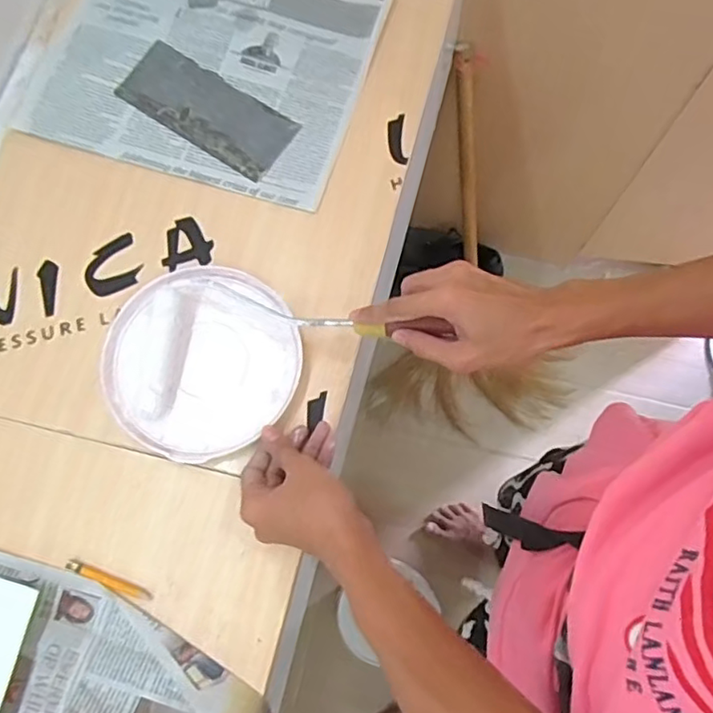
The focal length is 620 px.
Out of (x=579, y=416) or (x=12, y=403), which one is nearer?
(x=12, y=403)

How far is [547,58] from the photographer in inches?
37.19

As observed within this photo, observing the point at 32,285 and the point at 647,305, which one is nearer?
the point at 647,305

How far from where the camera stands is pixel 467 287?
450 millimetres

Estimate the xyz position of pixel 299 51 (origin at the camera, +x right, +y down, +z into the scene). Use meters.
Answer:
(-0.058, -0.316, 0.655)

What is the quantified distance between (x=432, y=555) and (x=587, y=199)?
797mm

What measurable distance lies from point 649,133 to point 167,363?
948 millimetres

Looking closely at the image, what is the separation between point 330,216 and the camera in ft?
1.99

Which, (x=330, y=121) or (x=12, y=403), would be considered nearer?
(x=12, y=403)

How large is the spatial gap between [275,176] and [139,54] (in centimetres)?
20.1

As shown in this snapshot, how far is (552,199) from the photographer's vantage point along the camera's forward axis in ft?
3.99

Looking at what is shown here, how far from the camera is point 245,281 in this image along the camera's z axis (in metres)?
0.57

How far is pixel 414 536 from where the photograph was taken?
1.31 metres

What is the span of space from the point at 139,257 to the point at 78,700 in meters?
0.38

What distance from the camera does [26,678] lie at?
1.654 ft

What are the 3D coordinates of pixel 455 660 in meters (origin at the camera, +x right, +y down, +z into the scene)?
(0.061, 0.186, 0.370)

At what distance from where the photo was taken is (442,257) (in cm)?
145.7

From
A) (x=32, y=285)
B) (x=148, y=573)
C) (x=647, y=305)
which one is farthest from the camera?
(x=32, y=285)

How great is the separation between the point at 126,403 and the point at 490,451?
987 mm

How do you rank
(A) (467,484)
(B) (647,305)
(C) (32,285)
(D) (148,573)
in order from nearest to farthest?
(B) (647,305)
(D) (148,573)
(C) (32,285)
(A) (467,484)

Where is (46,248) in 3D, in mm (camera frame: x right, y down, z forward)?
(-296, -103, 607)

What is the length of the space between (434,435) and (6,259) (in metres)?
0.96

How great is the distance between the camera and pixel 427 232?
1.41 meters
